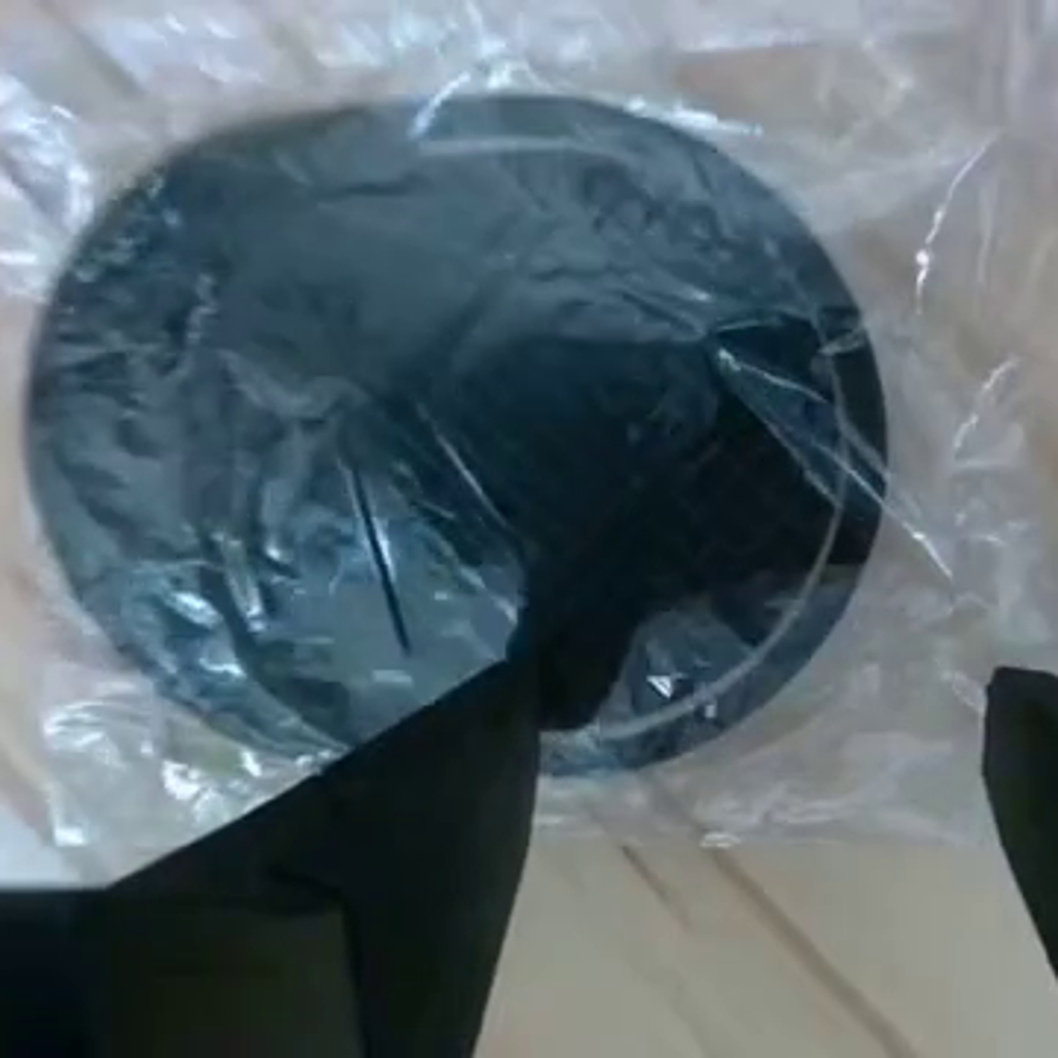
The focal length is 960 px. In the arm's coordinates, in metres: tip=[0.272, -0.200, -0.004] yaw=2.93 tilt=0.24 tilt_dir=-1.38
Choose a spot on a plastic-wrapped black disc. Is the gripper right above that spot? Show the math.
Plastic-wrapped black disc: at (456, 412)
Going straight down, the gripper lands at: (763, 685)
Offset right in the image ≈ -0.036 m
Offset up in the image ≈ 0.032 m
Image right, in the arm's axes = (cos(yaw), sin(yaw)) = (cos(2.93), sin(2.93)) = (-0.978, 0.210)
Image up, in the arm's axes = (-sin(yaw), cos(yaw)) = (-0.210, -0.978)
Move = offset right × image right + offset up × image up = -0.036 × (-0.978, 0.210) + 0.032 × (-0.210, -0.978) = (0.028, -0.039) m
Goal = tip + move = (0.272, -0.200) + (0.028, -0.039) = (0.300, -0.239) m
Length of the move = √(0.028² + (-0.039)²) = 0.048 m
Lined up (within 0.02 m)? 0.048 ≥ 0.02, so no
